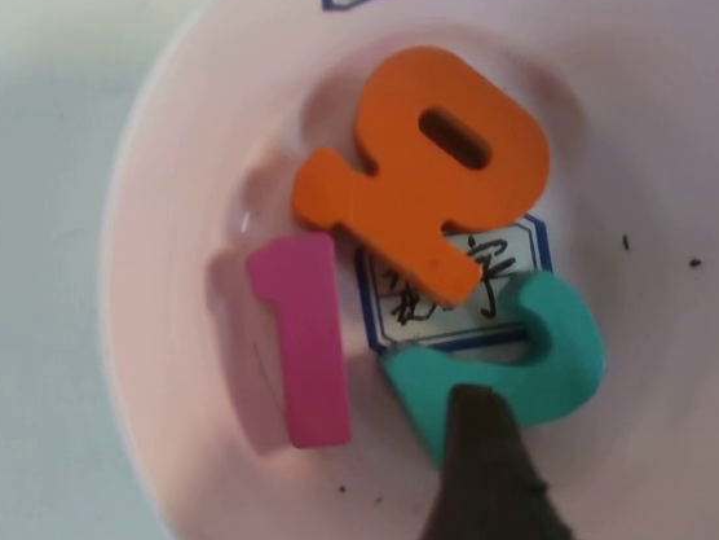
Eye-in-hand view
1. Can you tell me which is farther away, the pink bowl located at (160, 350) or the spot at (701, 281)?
spot at (701, 281)
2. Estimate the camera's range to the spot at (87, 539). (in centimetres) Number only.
14.5
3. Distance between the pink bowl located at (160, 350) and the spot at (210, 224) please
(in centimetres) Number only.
3.1
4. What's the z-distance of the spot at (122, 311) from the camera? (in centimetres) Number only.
10.3
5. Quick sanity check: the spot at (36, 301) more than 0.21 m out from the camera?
no
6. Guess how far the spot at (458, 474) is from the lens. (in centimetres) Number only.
8.6
